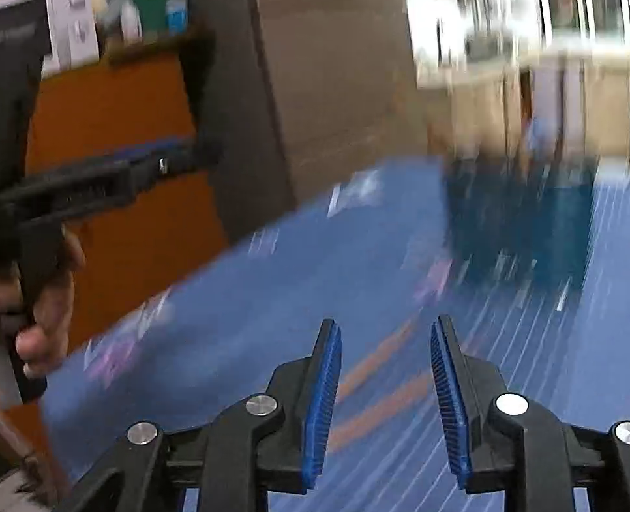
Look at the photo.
<question>Which is farther from the spot the photo was taken from, the orange cabinet at pixel (130,252) or the chopsticks at pixel (383,409)?</question>
<answer>orange cabinet</answer>
<question>depth from camera for the white microwave at pixel (72,13)
Give it in millimetres.</question>
<answer>692</answer>
<question>Which one is farther, camera-wise: point (575,49) or point (305,192)?</question>
<answer>point (575,49)</answer>
<question>Depth estimate for point (181,404), please. Give it in millimetres.</question>
<answer>341</answer>
<question>please estimate depth for point (101,49)
Give it in millimetres.</question>
<answer>787</answer>
<question>Could you tell me how far apart point (101,49) and the white microwave at pixel (72,13) really are? Give it in millimetres.</question>
<answer>127</answer>
<question>what depth is point (385,503) at
Give it in millimetres.</question>
<answer>219</answer>
<question>Please report how much more distance separates the camera from point (105,391) than from point (368,449). Give it in millimetres.</question>
<answer>113</answer>
